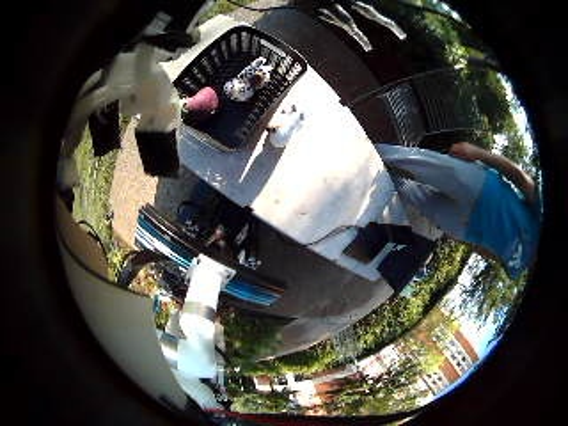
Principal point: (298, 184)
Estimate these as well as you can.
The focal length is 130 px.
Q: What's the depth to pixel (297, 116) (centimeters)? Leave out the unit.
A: 38.1
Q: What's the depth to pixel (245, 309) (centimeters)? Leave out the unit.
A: 142.5
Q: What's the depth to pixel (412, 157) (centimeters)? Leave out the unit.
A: 61.2
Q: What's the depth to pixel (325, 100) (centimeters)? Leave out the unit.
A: 45.4
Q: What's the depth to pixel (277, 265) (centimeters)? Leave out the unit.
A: 129.1
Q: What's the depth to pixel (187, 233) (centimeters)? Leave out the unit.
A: 33.6
